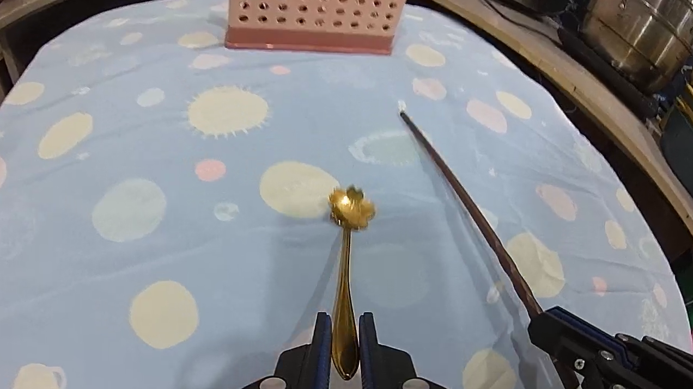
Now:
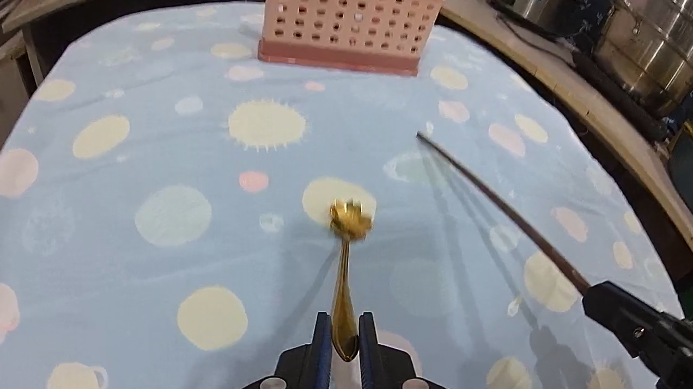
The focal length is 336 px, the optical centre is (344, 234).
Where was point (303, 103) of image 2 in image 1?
[266, 87]
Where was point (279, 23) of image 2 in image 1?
[244, 9]
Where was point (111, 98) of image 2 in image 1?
[77, 96]
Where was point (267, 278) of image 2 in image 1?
[220, 270]
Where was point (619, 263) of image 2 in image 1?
[611, 243]
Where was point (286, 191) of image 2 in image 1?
[243, 178]
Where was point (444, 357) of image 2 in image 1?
[413, 350]
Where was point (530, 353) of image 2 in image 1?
[513, 344]
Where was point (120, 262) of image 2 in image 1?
[78, 260]
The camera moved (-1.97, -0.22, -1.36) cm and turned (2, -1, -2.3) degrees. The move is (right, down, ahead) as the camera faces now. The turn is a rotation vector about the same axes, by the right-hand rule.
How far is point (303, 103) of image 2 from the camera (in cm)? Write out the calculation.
In image 1: (266, 87)
Lens distortion: too large to triangulate
Depth by eye ≈ 27.5 cm
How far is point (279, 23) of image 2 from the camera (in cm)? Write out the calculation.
In image 1: (244, 9)
Lens distortion: too large to triangulate
Depth by eye ≈ 28.5 cm
